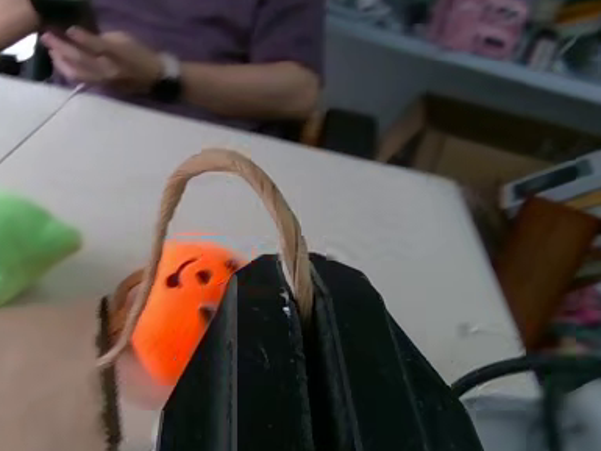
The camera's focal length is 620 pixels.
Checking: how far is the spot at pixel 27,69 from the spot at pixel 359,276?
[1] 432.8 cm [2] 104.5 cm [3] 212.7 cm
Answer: 2
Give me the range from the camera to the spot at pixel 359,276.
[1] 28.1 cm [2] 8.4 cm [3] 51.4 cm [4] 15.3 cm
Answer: 2
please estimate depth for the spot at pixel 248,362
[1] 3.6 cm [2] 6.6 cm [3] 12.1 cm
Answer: 2
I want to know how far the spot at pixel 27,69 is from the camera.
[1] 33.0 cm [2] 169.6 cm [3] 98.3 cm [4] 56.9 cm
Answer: 3
